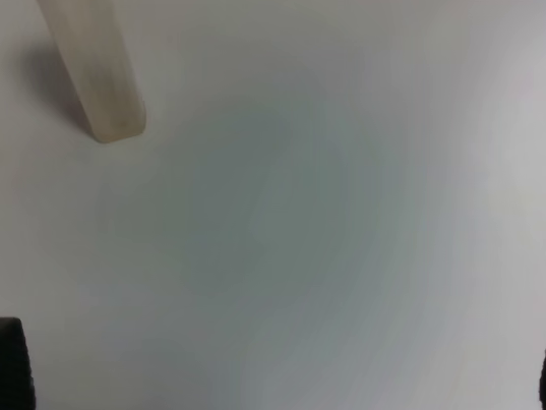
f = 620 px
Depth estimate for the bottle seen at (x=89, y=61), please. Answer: Roughly 41.5 cm
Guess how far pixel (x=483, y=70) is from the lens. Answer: Roughly 52.3 cm
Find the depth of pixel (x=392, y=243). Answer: Roughly 41.1 cm
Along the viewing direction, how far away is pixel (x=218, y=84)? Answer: Roughly 50.5 cm
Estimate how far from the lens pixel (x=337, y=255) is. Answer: Roughly 40.4 cm
